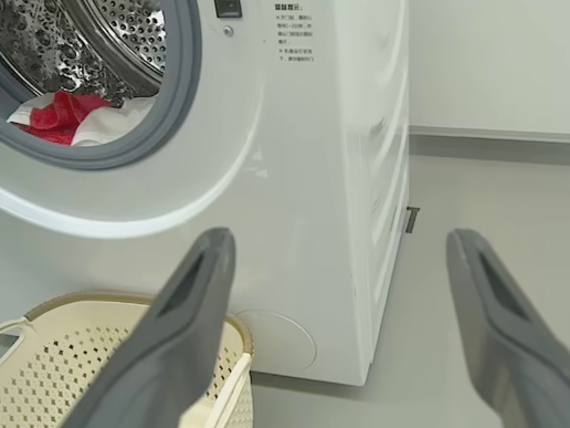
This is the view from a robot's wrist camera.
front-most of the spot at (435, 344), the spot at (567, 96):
spot at (435, 344)
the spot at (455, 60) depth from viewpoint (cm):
97
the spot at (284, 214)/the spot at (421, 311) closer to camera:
spot at (284, 214)
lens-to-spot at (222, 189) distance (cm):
53
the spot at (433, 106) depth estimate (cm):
103
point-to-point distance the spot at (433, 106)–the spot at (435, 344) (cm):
51
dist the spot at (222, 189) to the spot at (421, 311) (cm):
38
